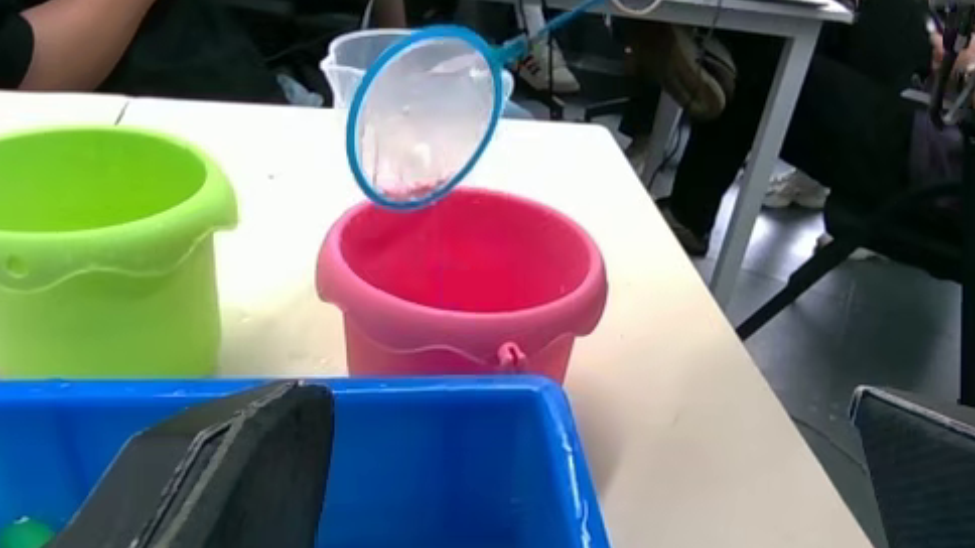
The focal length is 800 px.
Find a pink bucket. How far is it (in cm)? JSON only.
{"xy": [480, 281], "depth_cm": 36.0}
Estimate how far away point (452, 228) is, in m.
0.35
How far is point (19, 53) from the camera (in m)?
0.79
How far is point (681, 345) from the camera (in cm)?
44.9
